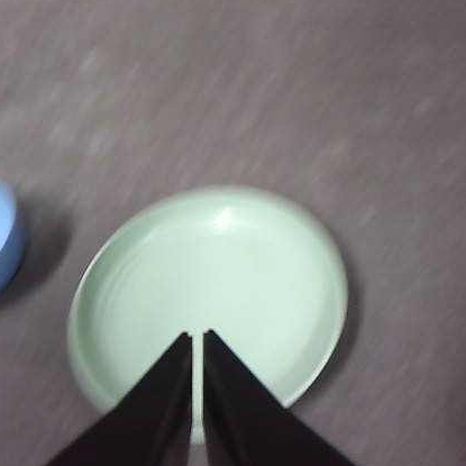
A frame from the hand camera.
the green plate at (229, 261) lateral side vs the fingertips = right
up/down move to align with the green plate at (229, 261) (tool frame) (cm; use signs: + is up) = -10.0
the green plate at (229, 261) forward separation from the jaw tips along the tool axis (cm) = 26.3
